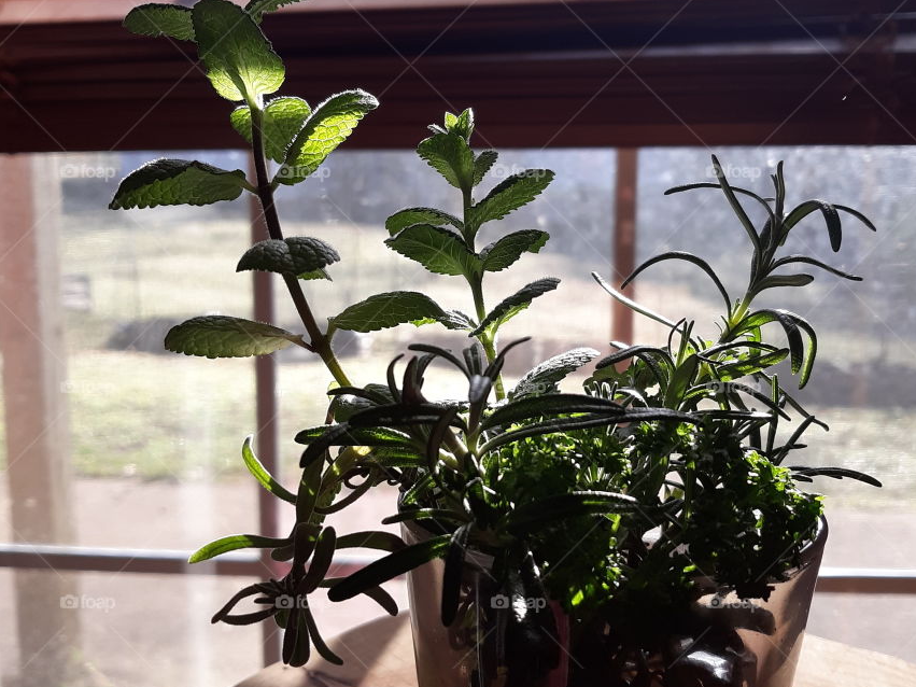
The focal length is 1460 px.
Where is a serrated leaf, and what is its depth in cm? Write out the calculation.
Position in the image: (177, 185)
Endpoints: (117, 190), (245, 178)
Apparent size = sqrt((245 - 117)^2 + (190 - 178)^2) = 129 px
Real size: about 2.8 cm
Depth = focal length * real size / apparent size = 1460 * 2.8 / 129 = 31.7 cm
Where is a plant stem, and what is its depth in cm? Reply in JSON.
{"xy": [264, 176], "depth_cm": 32.6}
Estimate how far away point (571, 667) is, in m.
0.303
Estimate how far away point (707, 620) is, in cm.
30.6
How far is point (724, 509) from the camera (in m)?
0.304
